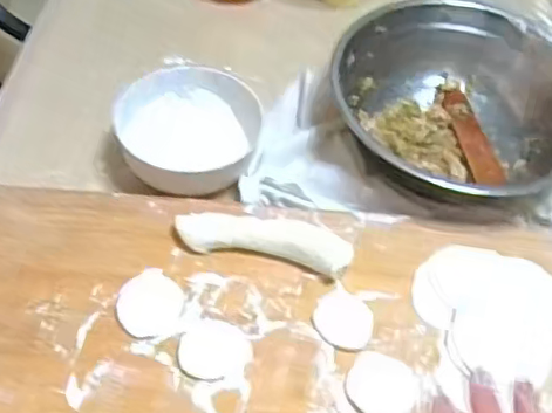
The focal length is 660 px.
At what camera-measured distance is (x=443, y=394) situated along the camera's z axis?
410 millimetres

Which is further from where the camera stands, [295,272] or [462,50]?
[462,50]

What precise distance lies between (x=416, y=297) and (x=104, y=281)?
209 millimetres

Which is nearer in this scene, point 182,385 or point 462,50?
point 182,385

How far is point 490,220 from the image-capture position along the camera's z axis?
50.4 centimetres

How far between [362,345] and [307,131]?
19.6cm

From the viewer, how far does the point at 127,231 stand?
46.4cm

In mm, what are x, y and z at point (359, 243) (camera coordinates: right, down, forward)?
(59, 26, 470)

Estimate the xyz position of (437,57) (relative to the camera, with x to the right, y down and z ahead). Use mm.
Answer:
(141, -129, 579)

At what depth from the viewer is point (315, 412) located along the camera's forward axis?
1.311ft

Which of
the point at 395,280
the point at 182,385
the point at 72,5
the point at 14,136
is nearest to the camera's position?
the point at 182,385

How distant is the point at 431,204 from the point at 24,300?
29.9 cm

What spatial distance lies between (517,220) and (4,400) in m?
0.377

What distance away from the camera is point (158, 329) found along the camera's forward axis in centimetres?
42.0

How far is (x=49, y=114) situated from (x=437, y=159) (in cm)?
32.4

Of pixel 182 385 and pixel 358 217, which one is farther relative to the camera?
pixel 358 217

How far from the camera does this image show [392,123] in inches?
21.86

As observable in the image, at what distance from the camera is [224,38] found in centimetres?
66.0

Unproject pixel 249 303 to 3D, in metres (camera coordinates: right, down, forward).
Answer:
(-0.018, 0.064, 0.439)

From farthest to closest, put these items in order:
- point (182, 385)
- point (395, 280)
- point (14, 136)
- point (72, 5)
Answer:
1. point (72, 5)
2. point (14, 136)
3. point (395, 280)
4. point (182, 385)

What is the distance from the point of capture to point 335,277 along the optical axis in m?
0.448

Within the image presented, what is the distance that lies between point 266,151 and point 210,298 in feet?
0.472

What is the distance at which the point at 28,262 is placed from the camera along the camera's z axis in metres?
0.433
